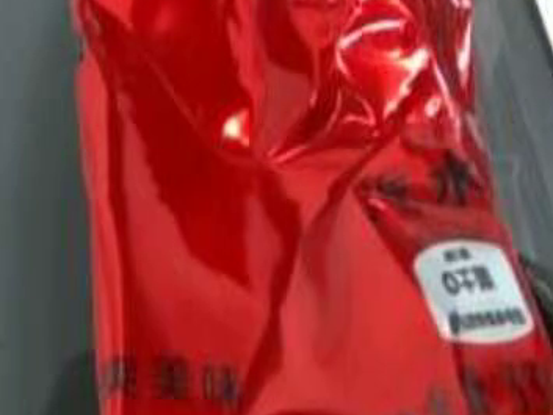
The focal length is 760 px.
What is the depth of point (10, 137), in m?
0.176
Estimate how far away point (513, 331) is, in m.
0.087
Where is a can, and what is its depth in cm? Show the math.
Location: (287, 168)
Edge pixels: (91, 248), (499, 215)
Size in pixels = √((499 − 91)² + (248 − 215)²) = 409 px
Physical size ≈ 5.3 cm
Depth = focal length × physical size ÷ size in pixels = 760 × 5.3 ÷ 409 = 9.8 cm
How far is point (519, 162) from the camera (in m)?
0.159
